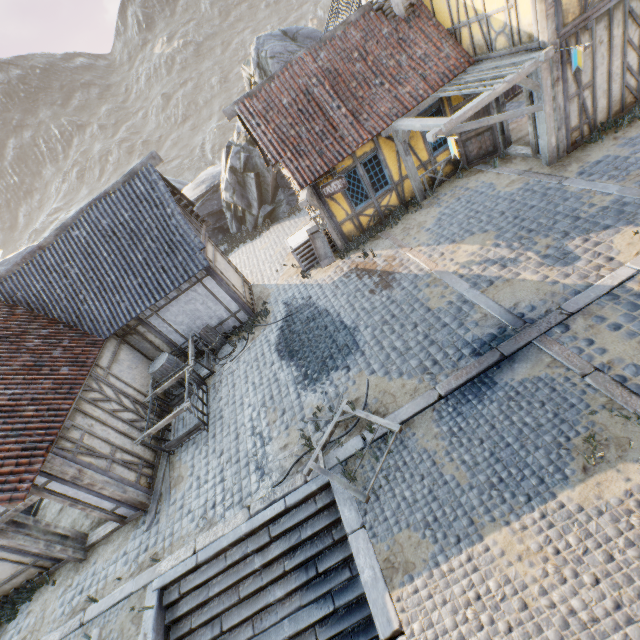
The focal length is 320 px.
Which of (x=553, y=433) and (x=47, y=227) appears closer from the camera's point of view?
(x=553, y=433)

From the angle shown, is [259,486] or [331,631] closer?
[331,631]

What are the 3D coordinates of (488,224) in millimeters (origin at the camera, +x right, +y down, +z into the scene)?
(4768, -2702, 9055)

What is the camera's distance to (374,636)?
221 inches

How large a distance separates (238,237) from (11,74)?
99154mm

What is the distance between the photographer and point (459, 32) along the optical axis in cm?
966

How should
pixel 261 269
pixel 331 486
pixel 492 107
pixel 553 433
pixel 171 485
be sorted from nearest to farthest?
pixel 553 433, pixel 331 486, pixel 171 485, pixel 492 107, pixel 261 269

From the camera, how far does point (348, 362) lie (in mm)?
8250

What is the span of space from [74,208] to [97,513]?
65.4m

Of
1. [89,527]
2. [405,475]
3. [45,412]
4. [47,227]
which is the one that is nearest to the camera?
[405,475]

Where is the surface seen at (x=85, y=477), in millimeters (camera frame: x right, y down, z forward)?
(-5382, 3615, 7344)

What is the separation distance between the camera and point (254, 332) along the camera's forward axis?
1162cm

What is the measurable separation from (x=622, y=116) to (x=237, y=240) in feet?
58.4

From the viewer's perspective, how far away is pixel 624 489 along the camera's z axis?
4.18m

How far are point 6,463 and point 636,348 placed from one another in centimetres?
1169

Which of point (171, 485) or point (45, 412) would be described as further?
point (171, 485)

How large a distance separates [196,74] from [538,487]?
85.0m

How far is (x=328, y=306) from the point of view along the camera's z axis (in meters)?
10.4

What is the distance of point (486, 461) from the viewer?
5195 millimetres

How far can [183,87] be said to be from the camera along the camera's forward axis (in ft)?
212

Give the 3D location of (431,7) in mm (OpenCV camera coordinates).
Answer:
(3490, -9781, 10016)

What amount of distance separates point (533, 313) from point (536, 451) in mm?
2839

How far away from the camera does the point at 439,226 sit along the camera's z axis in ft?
33.5
